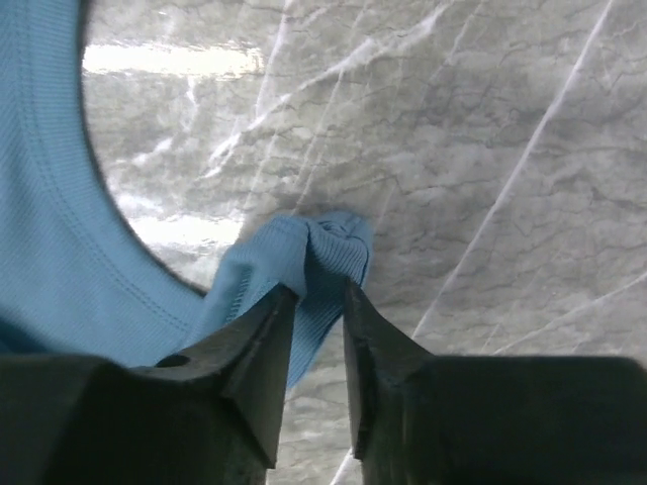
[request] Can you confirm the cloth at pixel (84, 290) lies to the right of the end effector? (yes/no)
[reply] No
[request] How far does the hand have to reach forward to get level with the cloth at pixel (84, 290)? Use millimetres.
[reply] 11
